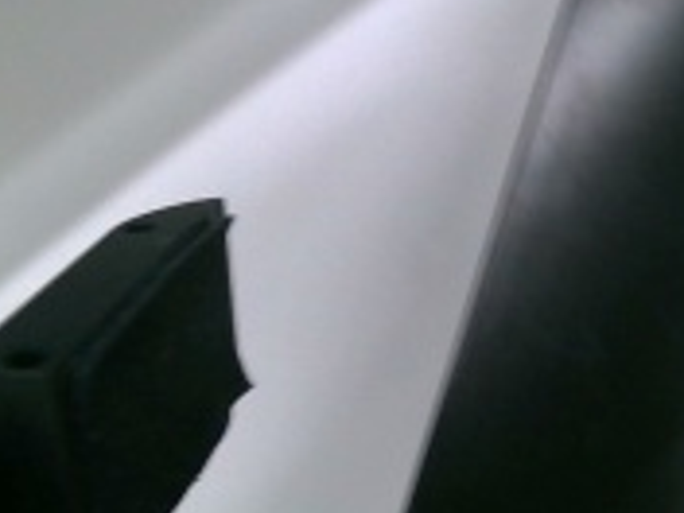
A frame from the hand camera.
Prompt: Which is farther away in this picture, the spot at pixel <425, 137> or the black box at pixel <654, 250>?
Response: the spot at pixel <425, 137>

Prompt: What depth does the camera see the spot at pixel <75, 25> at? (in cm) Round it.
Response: around 20 cm

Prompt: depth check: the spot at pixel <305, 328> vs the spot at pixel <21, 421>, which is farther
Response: the spot at pixel <305, 328>

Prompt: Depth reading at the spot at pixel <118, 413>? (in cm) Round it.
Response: around 8 cm

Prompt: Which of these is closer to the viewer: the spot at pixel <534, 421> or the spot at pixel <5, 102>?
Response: the spot at pixel <534, 421>

